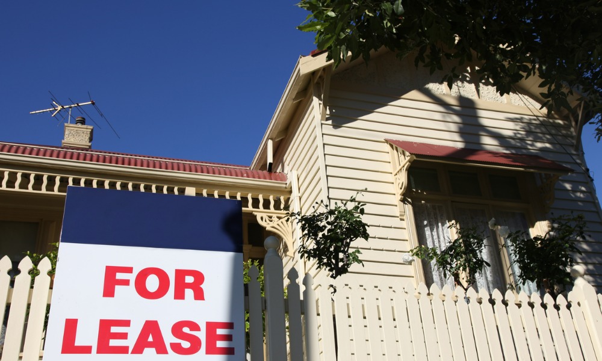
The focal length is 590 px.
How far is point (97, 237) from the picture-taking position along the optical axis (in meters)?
3.98

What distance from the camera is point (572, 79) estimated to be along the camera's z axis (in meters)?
7.07

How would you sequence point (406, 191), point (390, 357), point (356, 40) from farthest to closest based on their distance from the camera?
point (406, 191), point (356, 40), point (390, 357)

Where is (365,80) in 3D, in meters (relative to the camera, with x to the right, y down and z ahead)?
(1.16, -1.79, 10.65)

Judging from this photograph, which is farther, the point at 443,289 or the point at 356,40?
the point at 356,40

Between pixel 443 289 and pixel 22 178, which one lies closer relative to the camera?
pixel 443 289

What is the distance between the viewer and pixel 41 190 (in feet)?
31.8

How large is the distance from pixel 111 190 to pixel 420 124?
734 centimetres

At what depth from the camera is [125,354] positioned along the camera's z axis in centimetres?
374

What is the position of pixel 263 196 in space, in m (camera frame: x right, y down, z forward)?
(-0.68, 0.29, 10.84)

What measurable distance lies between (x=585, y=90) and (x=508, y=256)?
2999mm

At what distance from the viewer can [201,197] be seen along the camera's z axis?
4316mm

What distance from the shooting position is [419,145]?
9.90 m

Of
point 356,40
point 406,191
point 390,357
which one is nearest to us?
point 390,357

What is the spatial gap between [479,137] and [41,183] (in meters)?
7.83

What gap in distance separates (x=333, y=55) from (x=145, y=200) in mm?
2884

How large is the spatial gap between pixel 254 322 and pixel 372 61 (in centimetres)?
769

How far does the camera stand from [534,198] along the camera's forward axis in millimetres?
10336

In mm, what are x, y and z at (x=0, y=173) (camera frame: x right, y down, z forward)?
(-4921, -113, 9711)

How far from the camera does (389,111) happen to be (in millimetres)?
10484

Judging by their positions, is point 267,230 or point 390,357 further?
point 267,230

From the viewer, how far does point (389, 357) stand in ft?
14.4

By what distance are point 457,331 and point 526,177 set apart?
662 centimetres
